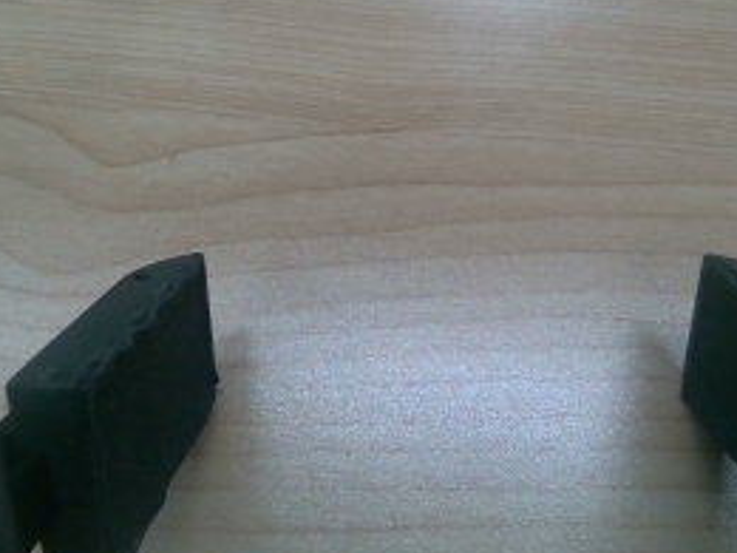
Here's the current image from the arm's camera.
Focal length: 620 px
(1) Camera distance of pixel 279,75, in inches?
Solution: Roughly 5.4 in.
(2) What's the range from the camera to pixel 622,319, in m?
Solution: It's about 0.110 m away.
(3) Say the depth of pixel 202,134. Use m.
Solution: Its depth is about 0.131 m.
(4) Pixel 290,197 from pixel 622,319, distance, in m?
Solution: Somewhere around 0.067 m.
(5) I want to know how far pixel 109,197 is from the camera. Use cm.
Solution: Approximately 12.5 cm.
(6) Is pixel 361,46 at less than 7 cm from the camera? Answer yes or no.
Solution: No.
